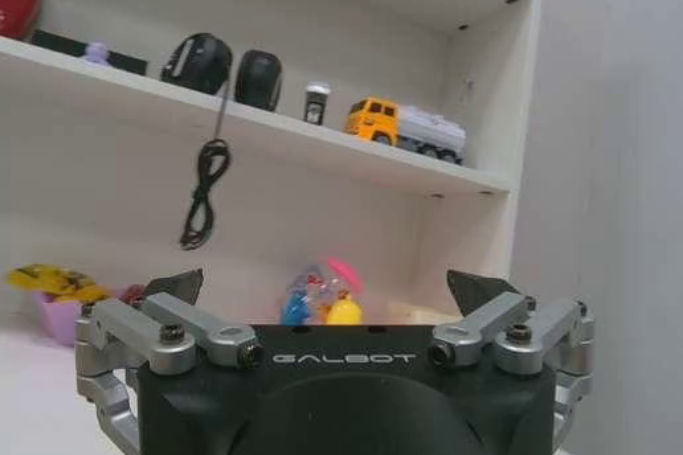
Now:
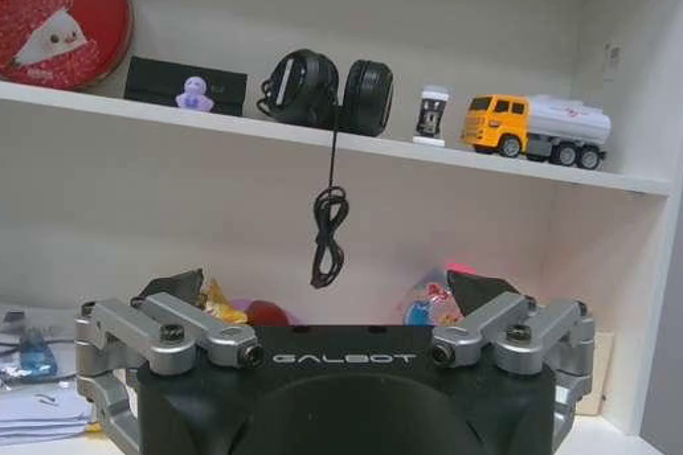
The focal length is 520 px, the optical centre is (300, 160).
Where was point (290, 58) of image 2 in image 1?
[190, 39]
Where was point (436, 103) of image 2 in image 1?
[318, 96]
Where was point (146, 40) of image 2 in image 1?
[50, 20]
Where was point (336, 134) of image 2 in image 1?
[227, 100]
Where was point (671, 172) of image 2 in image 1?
[511, 172]
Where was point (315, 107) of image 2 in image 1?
[210, 79]
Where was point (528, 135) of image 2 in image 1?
[398, 136]
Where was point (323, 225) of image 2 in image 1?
[204, 177]
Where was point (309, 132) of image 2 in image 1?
[201, 96]
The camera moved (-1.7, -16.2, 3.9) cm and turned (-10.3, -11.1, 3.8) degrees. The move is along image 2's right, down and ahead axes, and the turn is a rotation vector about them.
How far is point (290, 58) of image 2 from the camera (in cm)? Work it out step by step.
Match in image 1: (190, 39)
Lens distortion: small
Corrected for the turn = (190, 39) rotated by (10.3, 11.1, -3.8) degrees = (278, -56)
Parallax in y = -56 − 58 = -114 px
Pixels from centre = -56 − 160 = -216 px
Depth = (focal length × move down − pixels from centre × move ahead) ÷ parallax = (520 × (-16.2) − (-216) × 3.9) ÷ (-114) = (-8424 − (-842.4)) ÷ (-114) = -7581.6 ÷ (-114) = 66.5 cm
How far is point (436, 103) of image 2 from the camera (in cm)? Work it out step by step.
Match in image 1: (318, 96)
Lens distortion: small
Corrected for the turn = (318, 96) rotated by (10.3, 11.1, -3.8) degrees = (416, -10)
Parallax in y = -10 − 103 = -113 px
Pixels from centre = -10 − 160 = -170 px
Depth = (focal length × move down − pixels from centre × move ahead) ÷ parallax = (520 × (-16.2) − (-170) × 3.9) ÷ (-113) = (-8424 − (-663)) ÷ (-113) = -7761 ÷ (-113) = 68.7 cm
